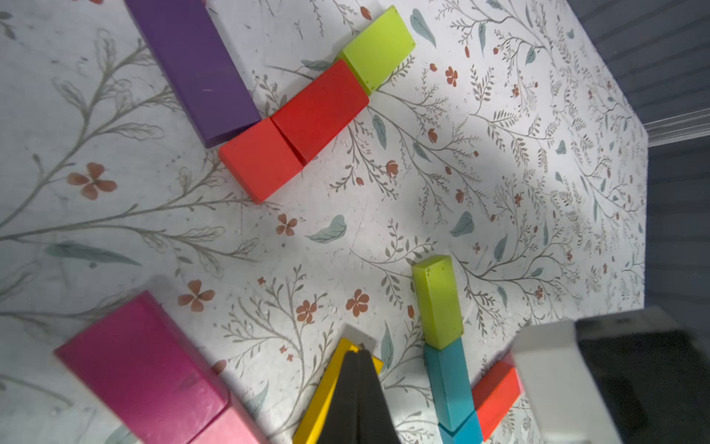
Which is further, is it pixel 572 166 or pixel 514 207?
pixel 572 166

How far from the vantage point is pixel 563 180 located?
32.7cm

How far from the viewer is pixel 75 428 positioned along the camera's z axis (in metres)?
0.099

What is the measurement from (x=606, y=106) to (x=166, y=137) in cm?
61.6

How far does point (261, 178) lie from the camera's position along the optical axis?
0.123m

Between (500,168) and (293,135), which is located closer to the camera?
(293,135)

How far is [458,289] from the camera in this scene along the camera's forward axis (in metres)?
0.217

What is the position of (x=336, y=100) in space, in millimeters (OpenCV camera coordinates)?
(-11, -66, 146)

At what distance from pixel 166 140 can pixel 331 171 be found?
0.085 meters

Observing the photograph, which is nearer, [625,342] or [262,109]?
[625,342]

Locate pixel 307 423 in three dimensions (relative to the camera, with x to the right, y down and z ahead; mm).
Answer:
(-27, 106, 139)

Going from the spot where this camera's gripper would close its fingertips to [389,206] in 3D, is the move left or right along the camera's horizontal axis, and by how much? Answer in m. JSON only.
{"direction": "right", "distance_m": 0.026}

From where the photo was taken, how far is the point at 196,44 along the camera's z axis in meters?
0.111

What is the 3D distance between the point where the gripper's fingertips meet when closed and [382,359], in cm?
9.0

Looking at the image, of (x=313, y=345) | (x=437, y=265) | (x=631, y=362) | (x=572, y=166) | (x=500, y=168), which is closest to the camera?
(x=631, y=362)

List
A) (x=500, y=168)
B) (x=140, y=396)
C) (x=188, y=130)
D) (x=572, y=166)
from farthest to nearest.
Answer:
(x=572, y=166) > (x=500, y=168) > (x=188, y=130) > (x=140, y=396)

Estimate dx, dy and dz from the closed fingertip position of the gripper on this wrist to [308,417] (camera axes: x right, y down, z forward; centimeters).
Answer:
(-2.6, 5.4, 4.6)

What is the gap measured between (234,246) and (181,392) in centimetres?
6.2

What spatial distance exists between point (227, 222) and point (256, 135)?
0.044m

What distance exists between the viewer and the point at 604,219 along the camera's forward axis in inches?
15.64

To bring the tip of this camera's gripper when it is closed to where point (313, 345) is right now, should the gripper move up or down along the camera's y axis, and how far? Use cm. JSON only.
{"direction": "down", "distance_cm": 1.9}

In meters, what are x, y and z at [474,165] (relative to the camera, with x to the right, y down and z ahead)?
(0.113, -0.050, 0.234)

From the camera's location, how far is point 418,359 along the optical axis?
0.190 meters

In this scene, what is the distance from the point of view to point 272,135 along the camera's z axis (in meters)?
0.127

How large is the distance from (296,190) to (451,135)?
5.89 inches

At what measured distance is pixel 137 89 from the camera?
112 millimetres

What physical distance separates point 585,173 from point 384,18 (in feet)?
1.259
